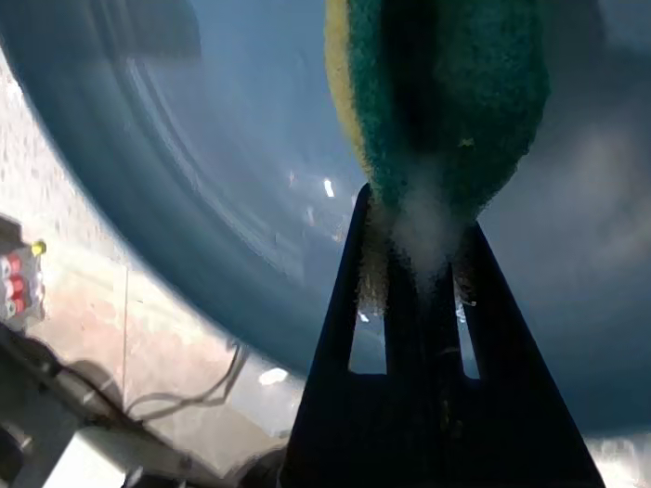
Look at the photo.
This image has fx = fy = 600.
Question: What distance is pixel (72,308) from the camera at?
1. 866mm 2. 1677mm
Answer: 2. 1677mm

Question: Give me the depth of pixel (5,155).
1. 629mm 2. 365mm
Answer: 2. 365mm

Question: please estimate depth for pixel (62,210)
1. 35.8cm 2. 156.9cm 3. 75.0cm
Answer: 1. 35.8cm

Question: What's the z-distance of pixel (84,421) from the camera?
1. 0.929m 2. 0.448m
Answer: 2. 0.448m

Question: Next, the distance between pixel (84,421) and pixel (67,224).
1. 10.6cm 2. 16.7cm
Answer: 2. 16.7cm

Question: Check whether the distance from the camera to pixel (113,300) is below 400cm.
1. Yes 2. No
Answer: 1. Yes

